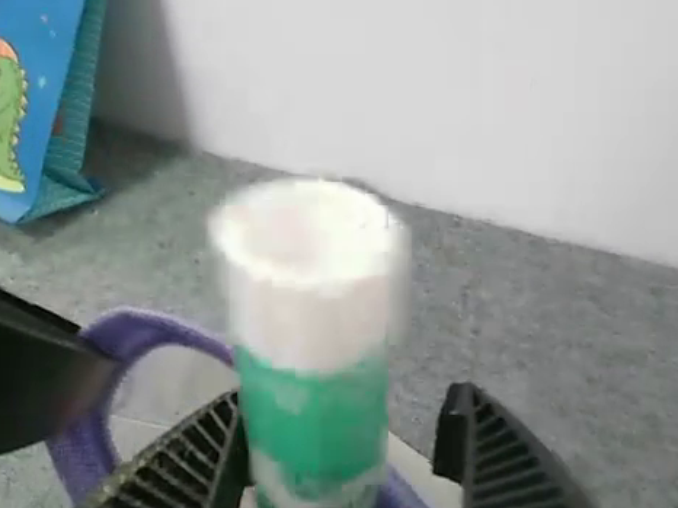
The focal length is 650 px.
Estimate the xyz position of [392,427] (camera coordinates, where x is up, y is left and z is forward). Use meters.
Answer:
(-0.092, -0.028, 0.344)

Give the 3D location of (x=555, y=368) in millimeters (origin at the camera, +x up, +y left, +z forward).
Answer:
(-64, -120, 365)

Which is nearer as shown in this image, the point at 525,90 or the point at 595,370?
the point at 595,370

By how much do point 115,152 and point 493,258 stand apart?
375 mm

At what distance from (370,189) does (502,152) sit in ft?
0.386

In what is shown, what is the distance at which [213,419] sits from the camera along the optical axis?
10.9 cm

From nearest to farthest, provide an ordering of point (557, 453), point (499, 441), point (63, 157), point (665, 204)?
point (499, 441), point (557, 453), point (665, 204), point (63, 157)

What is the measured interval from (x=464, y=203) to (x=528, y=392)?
0.174 metres

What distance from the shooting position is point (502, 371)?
36.7 cm

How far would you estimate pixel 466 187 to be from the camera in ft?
1.575

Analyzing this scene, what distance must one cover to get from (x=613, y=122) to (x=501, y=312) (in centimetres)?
13.3

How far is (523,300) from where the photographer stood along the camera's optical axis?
41.1cm

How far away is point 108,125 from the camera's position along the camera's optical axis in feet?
2.201

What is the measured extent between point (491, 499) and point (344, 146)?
0.447 metres

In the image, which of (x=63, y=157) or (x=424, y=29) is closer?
(x=424, y=29)

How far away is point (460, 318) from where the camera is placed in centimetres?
40.4

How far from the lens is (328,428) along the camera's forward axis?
0.109 m

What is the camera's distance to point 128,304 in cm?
44.1

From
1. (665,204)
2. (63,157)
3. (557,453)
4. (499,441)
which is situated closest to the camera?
(499,441)

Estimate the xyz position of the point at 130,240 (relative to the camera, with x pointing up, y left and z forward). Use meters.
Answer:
(0.010, 0.160, 0.502)

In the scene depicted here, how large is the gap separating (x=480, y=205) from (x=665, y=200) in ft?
0.397

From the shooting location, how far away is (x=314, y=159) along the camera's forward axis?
1.797 ft

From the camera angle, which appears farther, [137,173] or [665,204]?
[137,173]
